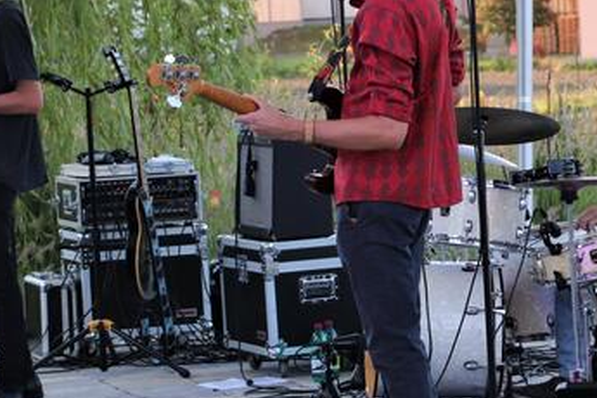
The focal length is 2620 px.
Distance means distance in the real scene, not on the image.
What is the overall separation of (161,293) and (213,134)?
3455mm

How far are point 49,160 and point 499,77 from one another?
100ft

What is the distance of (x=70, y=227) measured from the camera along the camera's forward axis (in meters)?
11.7

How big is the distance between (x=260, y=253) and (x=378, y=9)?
14.5ft

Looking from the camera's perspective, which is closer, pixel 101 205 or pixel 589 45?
pixel 101 205

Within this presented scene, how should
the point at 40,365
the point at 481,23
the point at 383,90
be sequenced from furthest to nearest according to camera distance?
1. the point at 481,23
2. the point at 40,365
3. the point at 383,90

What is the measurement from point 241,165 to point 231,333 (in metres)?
0.72

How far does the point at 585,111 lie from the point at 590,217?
7375 mm

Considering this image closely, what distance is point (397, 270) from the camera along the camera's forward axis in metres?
6.70

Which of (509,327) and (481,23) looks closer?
(509,327)

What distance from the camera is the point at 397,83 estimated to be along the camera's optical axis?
6.54 m

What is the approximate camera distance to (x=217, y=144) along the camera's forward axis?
14.6 meters

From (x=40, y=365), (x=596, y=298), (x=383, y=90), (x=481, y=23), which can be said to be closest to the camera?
(x=383, y=90)

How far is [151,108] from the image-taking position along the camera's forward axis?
46.8 feet

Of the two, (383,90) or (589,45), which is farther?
(589,45)

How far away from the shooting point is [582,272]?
29.0 ft

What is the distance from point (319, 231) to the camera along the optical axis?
36.3 ft

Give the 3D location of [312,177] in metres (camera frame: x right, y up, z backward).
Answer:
(0.04, 0.06, -7.02)

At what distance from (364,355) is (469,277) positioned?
1.87ft

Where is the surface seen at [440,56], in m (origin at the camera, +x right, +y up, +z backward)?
(0.36, 0.37, -6.73)

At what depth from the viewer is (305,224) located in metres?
11.0

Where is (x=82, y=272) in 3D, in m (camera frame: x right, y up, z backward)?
(-0.94, -0.32, -11.44)

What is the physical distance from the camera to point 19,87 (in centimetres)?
953
